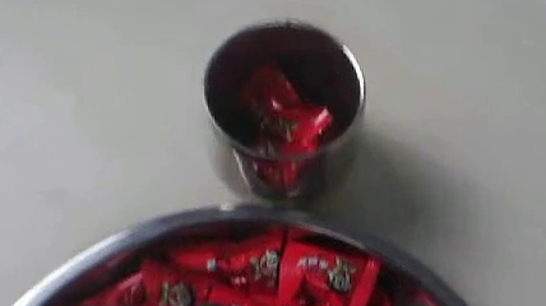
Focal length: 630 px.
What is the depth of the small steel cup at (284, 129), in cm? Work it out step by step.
True span ~ 7.7 cm
Edges: (284, 22), (284, 200)
Apparent span = 200 - 22 = 178 px
Depth = focal length * true span / apparent span = 630 * 7.7 / 178 = 27.3 cm
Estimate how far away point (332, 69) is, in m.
0.275
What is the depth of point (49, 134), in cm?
31.8
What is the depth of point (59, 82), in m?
0.329
